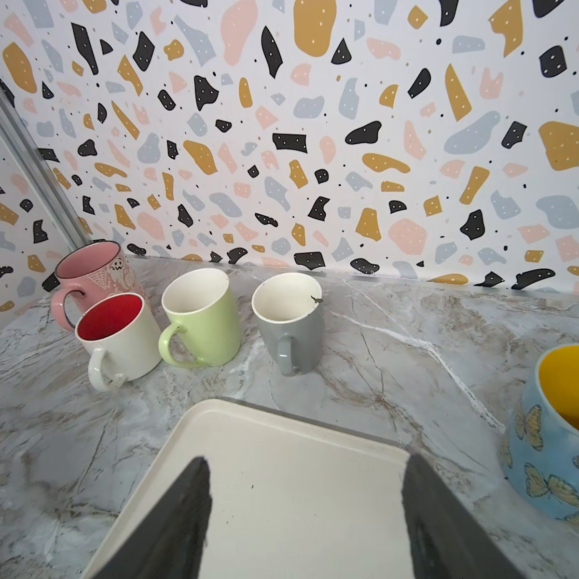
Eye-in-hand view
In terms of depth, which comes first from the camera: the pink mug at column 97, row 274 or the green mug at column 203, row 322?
green mug
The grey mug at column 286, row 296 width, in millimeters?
69
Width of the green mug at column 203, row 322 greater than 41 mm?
yes
